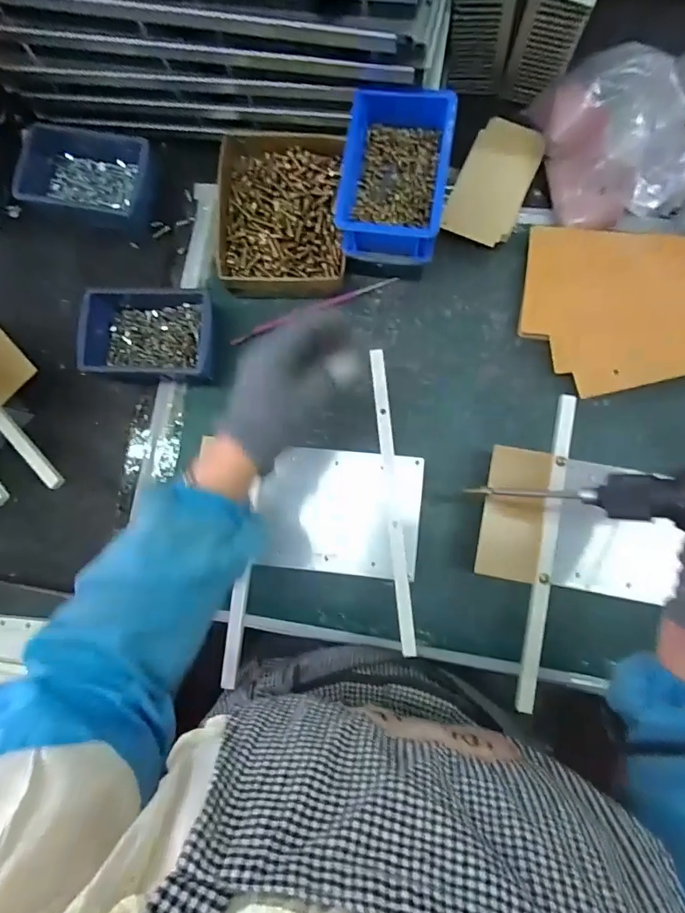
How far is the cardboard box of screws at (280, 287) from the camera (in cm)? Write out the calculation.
Opposite edges: (280, 132), (280, 298)
True size ≈ 18.9 cm
Apparent size = 298 - 132 = 166 px
Focal length ≈ 480 px
Depth = focal length · true size / apparent size = 480 · 18.9 / 166 = 54.7 cm
